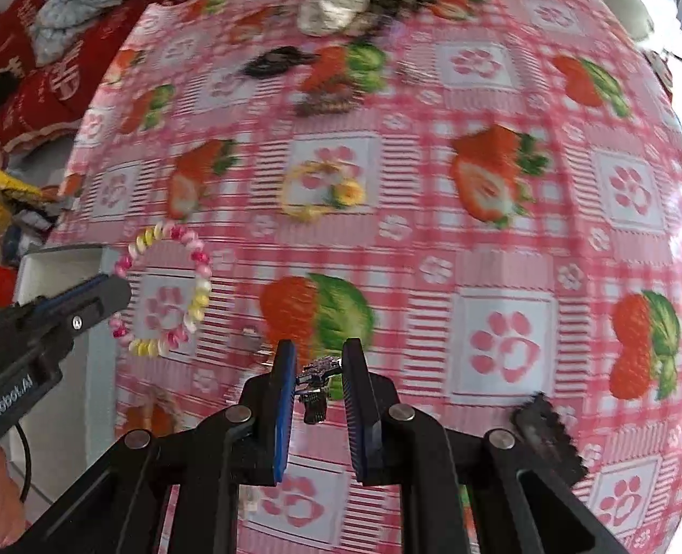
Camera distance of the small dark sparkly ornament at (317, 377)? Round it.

The estimated depth of the small dark sparkly ornament at (317, 377) from the camera is 13 centimetres.

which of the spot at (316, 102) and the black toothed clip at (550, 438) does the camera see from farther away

Between the spot at (316, 102) and the black toothed clip at (550, 438), the object deeper in the scene is the spot at (316, 102).

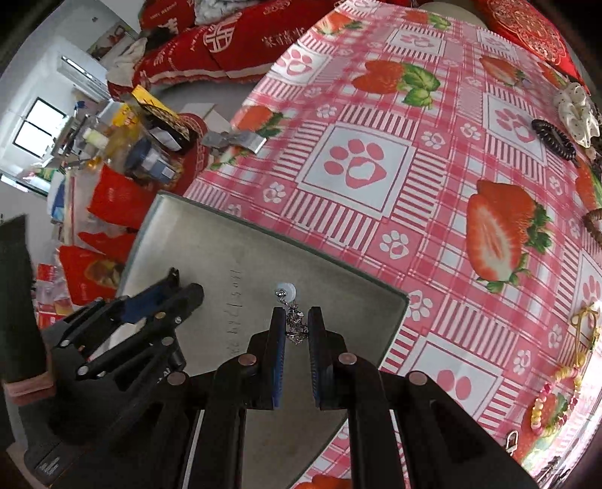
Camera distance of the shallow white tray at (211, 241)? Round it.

The estimated depth of the shallow white tray at (211, 241) from the camera is 18 centimetres.

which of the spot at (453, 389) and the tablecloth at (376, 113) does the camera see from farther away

Between the spot at (453, 389) and the tablecloth at (376, 113), the object deeper in the scene is the tablecloth at (376, 113).

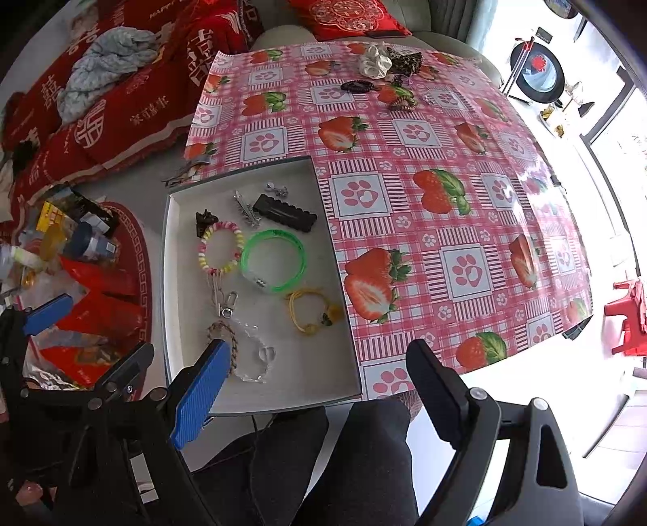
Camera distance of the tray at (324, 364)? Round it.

The estimated depth of the tray at (324, 364) from the camera is 26 centimetres.

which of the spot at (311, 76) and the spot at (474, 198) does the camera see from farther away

Between the spot at (311, 76) and the spot at (474, 198), the object deeper in the scene is the spot at (311, 76).

